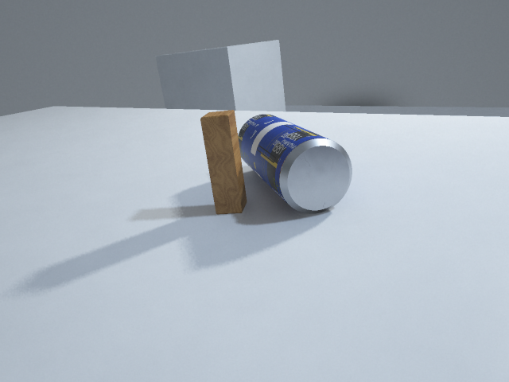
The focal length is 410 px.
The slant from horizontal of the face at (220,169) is 90 deg.
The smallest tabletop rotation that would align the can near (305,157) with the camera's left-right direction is 75 deg.
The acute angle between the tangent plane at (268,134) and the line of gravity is 56 deg.
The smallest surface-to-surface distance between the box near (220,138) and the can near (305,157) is 0.5 in.
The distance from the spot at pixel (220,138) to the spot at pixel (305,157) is 2.4 in.
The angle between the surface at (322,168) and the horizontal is 90 deg.
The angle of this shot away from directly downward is 70 deg.
